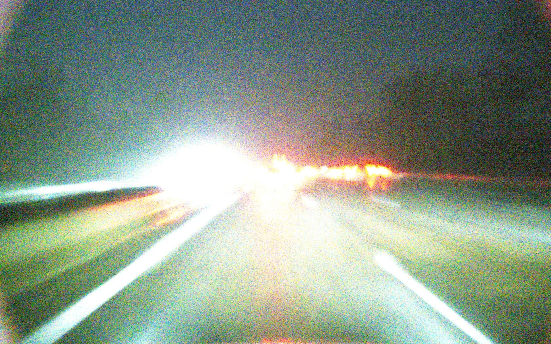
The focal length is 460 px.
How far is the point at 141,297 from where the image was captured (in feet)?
18.2

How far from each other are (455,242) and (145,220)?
24.8ft

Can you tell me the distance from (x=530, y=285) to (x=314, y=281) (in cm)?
291

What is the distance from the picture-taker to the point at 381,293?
5821mm

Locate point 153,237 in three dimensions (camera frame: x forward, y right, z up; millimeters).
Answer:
(10543, -2882, -1482)

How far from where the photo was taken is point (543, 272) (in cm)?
712

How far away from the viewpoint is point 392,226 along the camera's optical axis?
12611 mm

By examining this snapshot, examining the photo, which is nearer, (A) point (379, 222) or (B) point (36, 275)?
(B) point (36, 275)

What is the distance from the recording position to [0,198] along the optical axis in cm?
881

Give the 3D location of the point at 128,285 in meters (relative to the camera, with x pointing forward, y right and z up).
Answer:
(6.14, -2.01, -1.48)

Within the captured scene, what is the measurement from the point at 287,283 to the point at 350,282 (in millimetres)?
863

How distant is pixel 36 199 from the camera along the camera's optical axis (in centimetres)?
984

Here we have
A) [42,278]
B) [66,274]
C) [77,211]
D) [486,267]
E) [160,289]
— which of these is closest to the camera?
[160,289]

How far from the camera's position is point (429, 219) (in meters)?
14.1

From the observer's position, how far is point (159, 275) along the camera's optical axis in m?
6.68

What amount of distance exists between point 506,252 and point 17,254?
8023mm

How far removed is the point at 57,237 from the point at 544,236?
10.3m

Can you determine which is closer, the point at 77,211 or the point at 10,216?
the point at 10,216

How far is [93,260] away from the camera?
26.1 feet

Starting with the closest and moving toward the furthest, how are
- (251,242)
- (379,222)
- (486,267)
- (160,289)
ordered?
(160,289), (486,267), (251,242), (379,222)

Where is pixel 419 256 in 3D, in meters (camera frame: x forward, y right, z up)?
(8.25, 2.49, -1.48)

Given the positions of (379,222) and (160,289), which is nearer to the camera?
(160,289)

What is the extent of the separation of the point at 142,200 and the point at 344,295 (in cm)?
800
